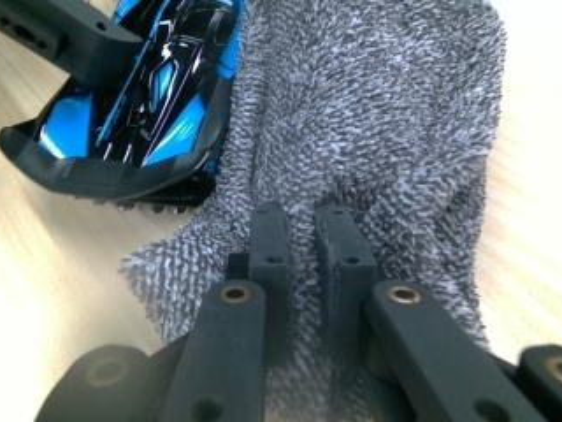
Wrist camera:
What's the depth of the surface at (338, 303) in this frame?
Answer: It's roughly 0.071m from the lens.
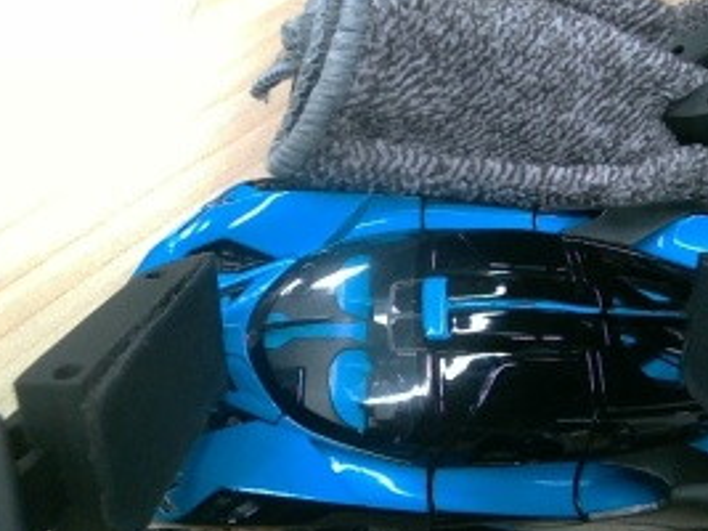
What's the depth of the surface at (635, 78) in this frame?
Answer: It's roughly 0.129m from the lens.
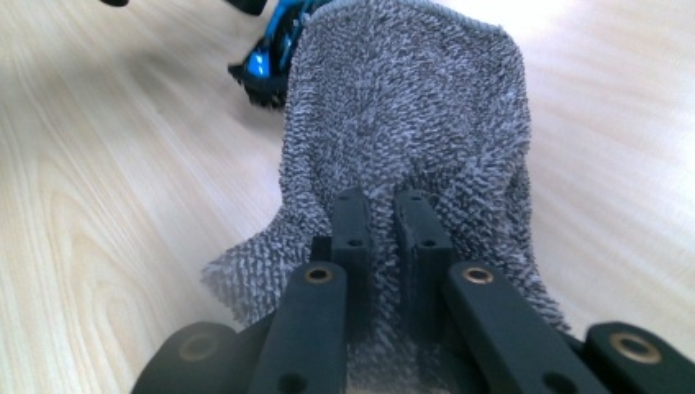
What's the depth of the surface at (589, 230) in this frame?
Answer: It's roughly 0.168m from the lens.
